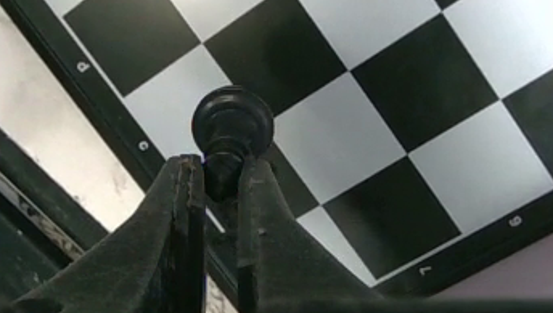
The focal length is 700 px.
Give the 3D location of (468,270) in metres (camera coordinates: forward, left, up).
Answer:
(0.226, -0.060, -0.035)

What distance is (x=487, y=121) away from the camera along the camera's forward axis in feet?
0.678

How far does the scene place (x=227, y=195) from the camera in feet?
0.402

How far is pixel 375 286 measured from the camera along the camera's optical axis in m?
0.231

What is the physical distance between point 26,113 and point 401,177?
129 mm

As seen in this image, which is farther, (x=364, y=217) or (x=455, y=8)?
(x=364, y=217)

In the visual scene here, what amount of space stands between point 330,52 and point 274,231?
0.369 ft

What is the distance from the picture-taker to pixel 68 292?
79 millimetres

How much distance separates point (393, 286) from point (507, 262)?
3.6cm

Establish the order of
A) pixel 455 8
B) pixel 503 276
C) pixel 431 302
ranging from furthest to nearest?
pixel 503 276 > pixel 455 8 > pixel 431 302

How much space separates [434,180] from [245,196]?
11.3cm

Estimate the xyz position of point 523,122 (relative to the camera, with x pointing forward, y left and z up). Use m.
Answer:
(0.206, -0.072, 0.010)

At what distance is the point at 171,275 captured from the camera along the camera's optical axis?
0.291ft

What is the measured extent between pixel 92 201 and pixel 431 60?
128 millimetres

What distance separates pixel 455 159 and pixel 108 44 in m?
0.111

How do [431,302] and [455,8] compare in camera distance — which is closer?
[431,302]

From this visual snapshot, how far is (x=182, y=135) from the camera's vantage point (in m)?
0.219

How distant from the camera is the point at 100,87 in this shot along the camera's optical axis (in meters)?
0.216

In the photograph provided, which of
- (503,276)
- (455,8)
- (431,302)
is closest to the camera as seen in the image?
(431,302)

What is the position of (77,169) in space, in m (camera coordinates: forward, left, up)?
(0.246, 0.070, -0.004)

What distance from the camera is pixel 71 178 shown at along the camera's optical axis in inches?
9.75

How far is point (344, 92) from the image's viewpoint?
0.683 ft
